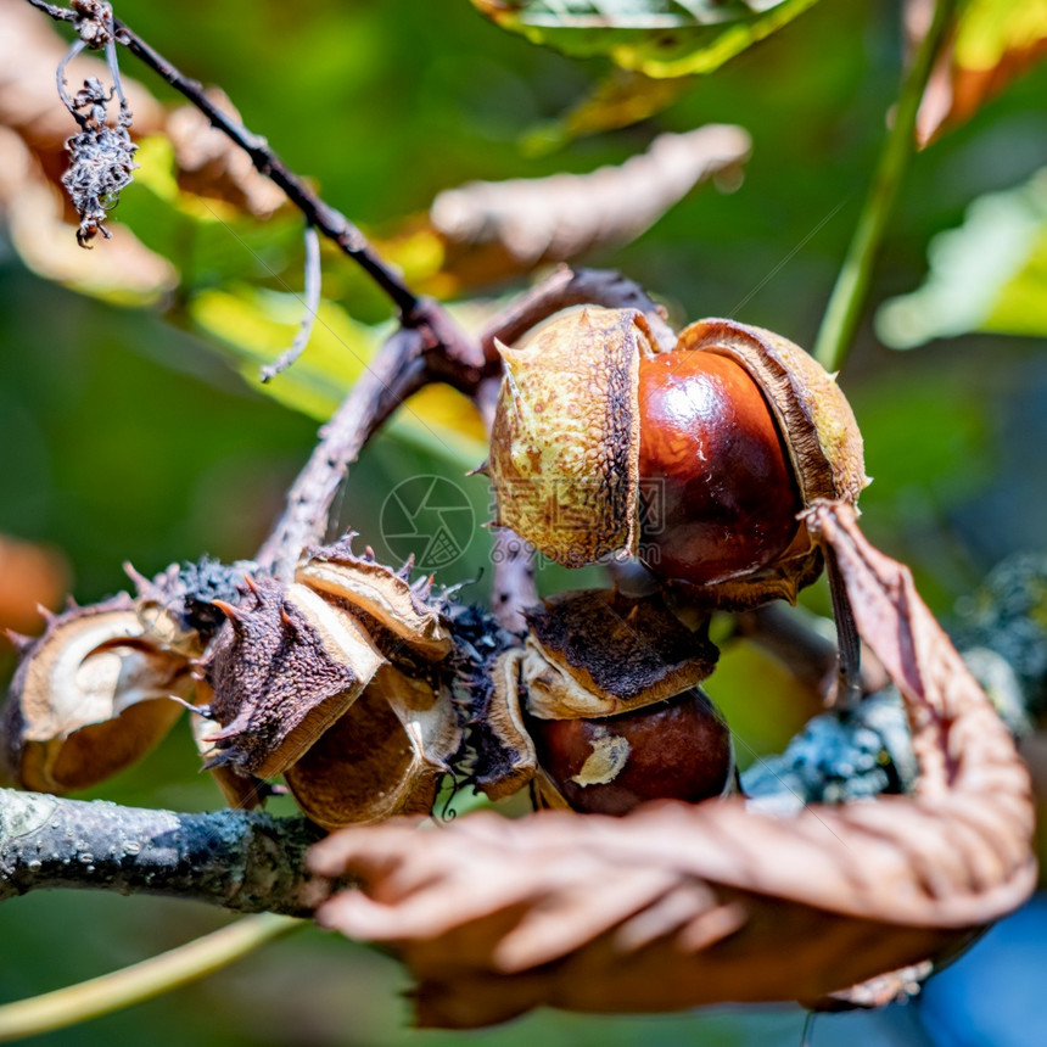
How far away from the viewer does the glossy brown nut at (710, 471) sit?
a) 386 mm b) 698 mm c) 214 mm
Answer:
c
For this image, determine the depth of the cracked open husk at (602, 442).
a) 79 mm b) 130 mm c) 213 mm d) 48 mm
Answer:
c
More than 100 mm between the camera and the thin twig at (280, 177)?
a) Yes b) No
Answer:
a
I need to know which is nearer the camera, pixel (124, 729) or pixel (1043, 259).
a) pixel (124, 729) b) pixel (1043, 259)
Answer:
a
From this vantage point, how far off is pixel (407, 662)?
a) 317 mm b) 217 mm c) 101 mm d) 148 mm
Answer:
b
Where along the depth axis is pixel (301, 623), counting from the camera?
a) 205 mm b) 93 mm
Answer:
a
